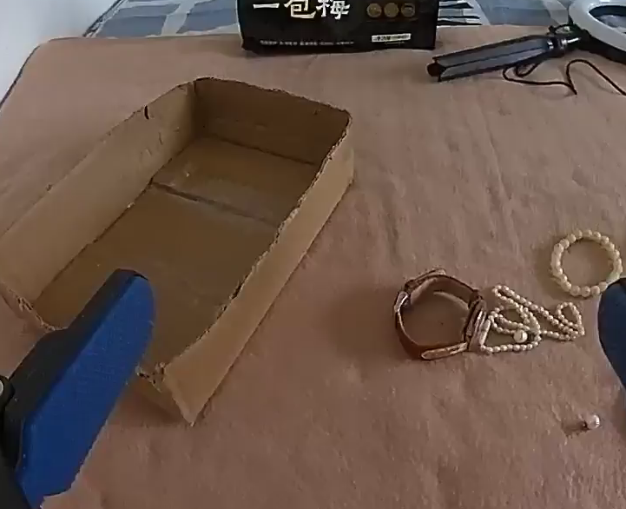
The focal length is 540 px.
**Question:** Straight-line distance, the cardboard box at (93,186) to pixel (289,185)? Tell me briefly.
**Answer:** Best guess: 6.3 inches.

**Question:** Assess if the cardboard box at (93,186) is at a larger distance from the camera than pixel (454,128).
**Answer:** no

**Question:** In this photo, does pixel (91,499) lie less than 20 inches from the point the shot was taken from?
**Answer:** yes

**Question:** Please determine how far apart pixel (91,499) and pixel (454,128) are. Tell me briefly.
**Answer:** Close to 17.0 inches.

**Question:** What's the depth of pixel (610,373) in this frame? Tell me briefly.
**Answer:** Looks like 11.8 inches.

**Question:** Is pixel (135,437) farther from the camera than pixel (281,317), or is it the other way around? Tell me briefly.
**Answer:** Pixel (281,317), I'd say.

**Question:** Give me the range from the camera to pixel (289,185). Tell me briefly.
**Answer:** About 17.2 inches.

